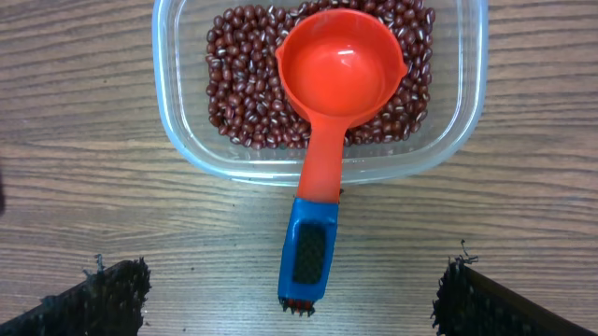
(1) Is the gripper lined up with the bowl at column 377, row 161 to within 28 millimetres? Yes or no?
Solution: no
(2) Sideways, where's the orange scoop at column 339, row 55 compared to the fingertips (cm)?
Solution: right: 2.4
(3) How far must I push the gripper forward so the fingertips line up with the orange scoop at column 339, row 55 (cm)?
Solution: 11.4
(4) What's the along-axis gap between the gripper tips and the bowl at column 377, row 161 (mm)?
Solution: 68
